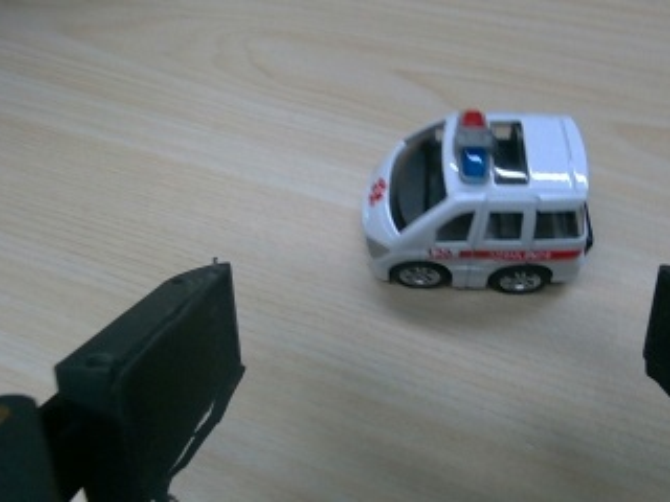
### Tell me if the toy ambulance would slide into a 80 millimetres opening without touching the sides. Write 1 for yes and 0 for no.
1

